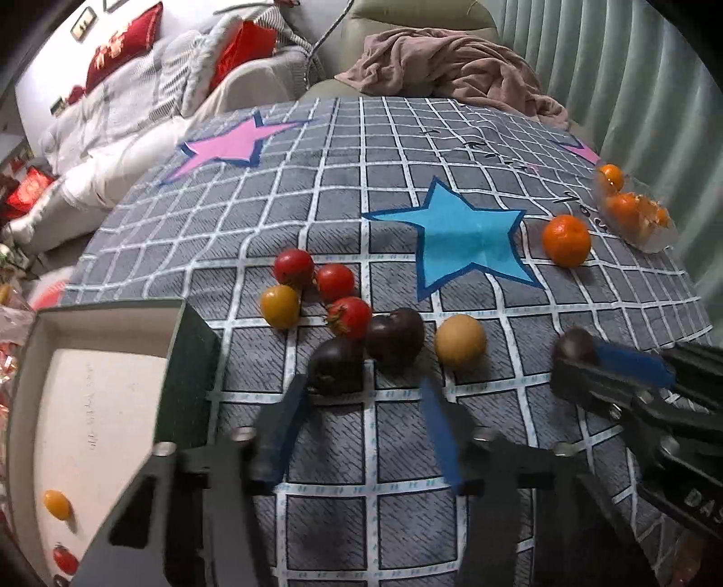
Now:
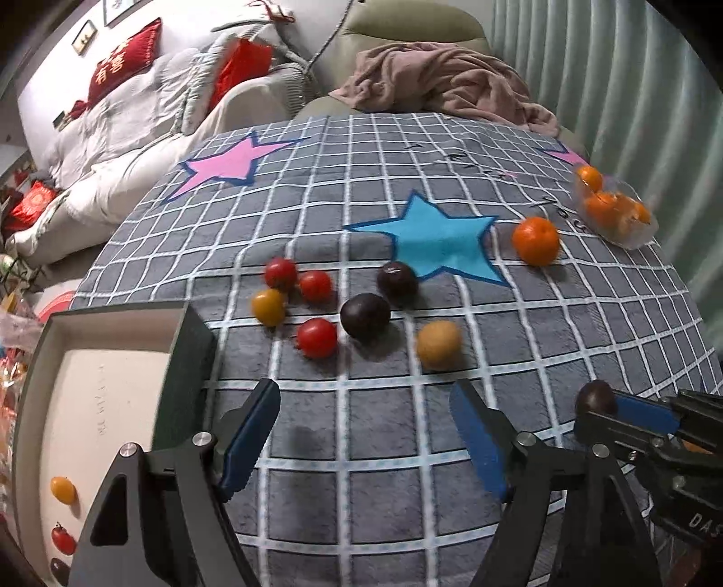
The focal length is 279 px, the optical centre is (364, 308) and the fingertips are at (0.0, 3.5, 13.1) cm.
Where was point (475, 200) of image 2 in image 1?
[499, 191]
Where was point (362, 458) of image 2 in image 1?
[392, 481]
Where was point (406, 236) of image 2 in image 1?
[432, 227]
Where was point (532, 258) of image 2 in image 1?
[564, 259]
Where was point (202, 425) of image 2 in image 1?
[206, 441]
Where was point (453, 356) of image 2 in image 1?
[482, 361]
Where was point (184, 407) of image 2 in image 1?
[185, 421]
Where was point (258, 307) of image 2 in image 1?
[269, 306]
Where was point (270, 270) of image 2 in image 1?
[282, 263]
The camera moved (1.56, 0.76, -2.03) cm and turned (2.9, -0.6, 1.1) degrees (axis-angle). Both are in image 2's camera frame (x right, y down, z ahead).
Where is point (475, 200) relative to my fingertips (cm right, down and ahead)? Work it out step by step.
Same point in image 1: (499, 191)
Lens distortion: too large to triangulate
Depth ≈ 24.1 cm
Right of the camera ≈ 10.8 cm
Down from the camera ≈ -10.5 cm
Offset = (right, down, depth) - fingertips = (10.8, -10.5, 24.1) - (0.0, 3.5, 13.1) = (10.8, -14.0, 11.0) cm
Between the fingers? no
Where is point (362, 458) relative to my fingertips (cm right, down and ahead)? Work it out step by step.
Same point in image 1: (392, 481)
Lens distortion: too large to triangulate
Depth ≈ 11.9 cm
Right of the camera ≈ -0.1 cm
Down from the camera ≈ 7.1 cm
Offset = (right, down, depth) - fingertips = (-0.1, 7.1, 11.9) - (0.0, 3.5, 13.1) = (-0.1, 3.6, -1.2) cm
Between the fingers? no
